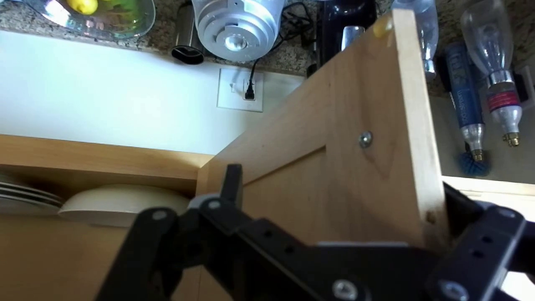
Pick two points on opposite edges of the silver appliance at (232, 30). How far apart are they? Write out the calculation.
Real size ≈ 17.9 cm
Edges: (197, 30), (278, 30)
Size in pixels = 278 − 197 = 81 px
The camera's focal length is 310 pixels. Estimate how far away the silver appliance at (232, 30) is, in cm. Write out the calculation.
Distance = focal length × real size / size in pixels = 310 × 17.9 / 81 = 68.5 cm
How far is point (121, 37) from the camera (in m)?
0.76
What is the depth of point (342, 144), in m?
0.16
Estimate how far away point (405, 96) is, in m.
0.14
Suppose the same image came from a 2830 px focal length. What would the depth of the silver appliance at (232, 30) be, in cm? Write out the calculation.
Distance = focal length × real size / size in pixels = 2830 × 17.9 / 81 = 625.4 cm
